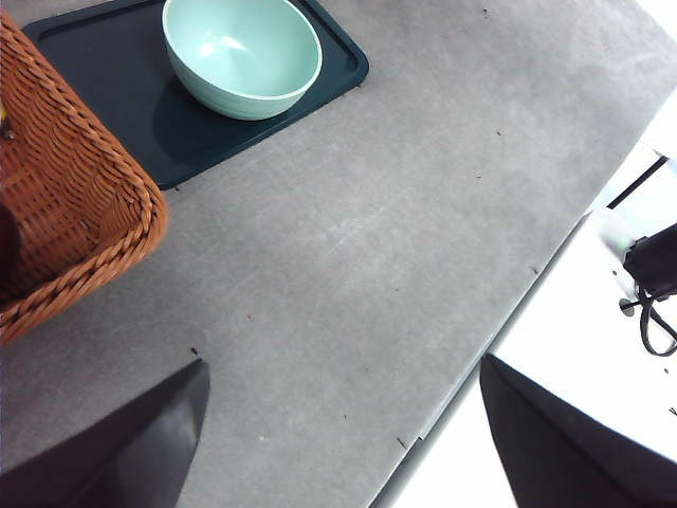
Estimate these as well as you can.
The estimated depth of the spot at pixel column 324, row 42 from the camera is 18.9 in.
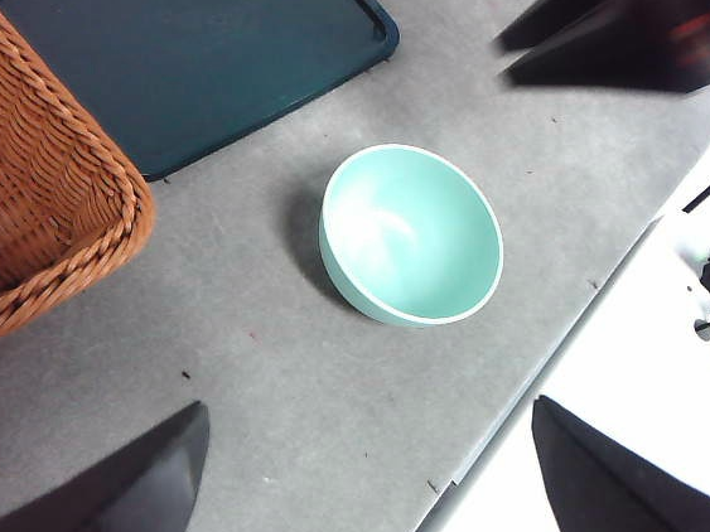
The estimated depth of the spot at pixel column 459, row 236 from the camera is 15.7 in.
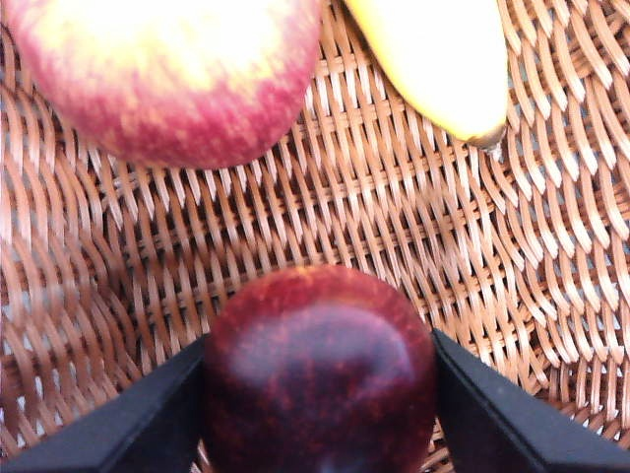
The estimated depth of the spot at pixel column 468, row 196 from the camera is 6.4 in.
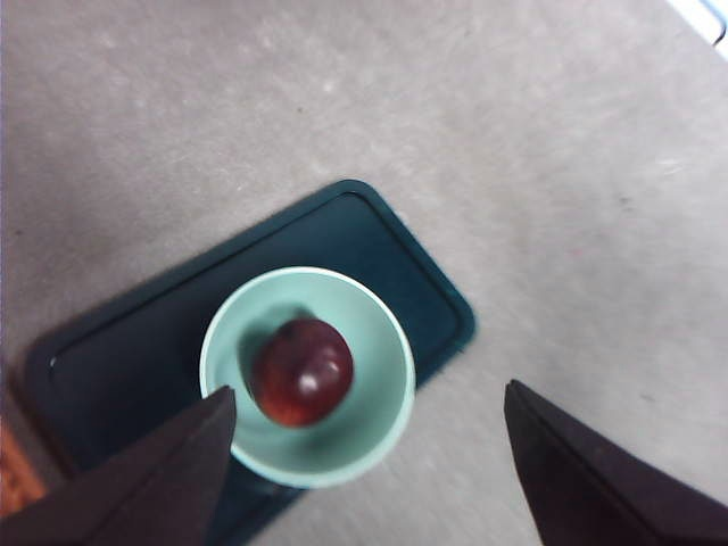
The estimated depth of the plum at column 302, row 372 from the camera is 11.7 in.
